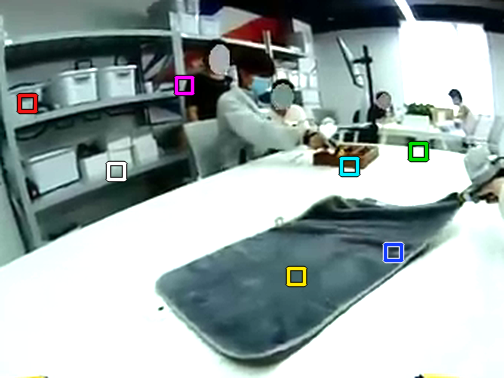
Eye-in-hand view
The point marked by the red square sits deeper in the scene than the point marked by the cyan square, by 0.26 m.
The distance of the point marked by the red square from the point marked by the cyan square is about 1.98 m.
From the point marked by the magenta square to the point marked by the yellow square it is 2.08 m.
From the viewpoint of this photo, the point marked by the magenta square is 2.29 m away.
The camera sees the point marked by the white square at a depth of 2.33 m.
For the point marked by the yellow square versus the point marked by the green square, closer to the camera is the point marked by the yellow square.
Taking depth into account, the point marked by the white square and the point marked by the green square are 2.17 m apart.
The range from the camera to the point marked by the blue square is 0.59 m.
